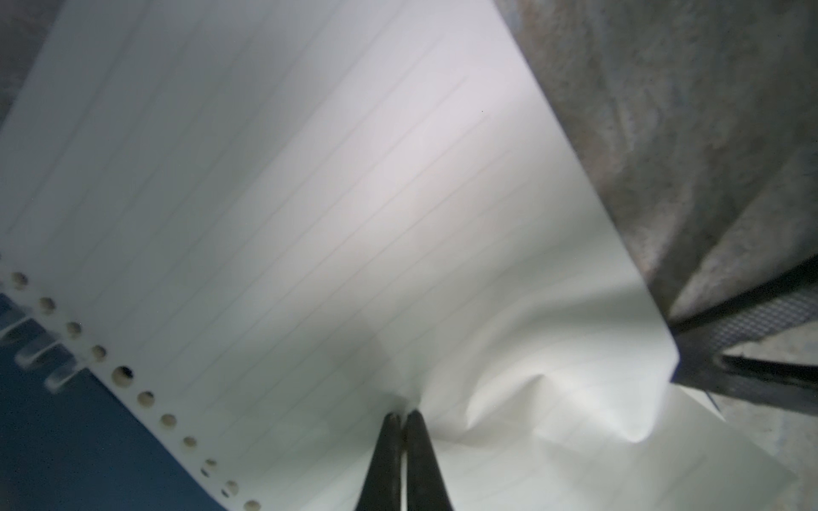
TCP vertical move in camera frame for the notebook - Up
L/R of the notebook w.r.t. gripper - Left
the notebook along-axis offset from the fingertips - 0.9 cm
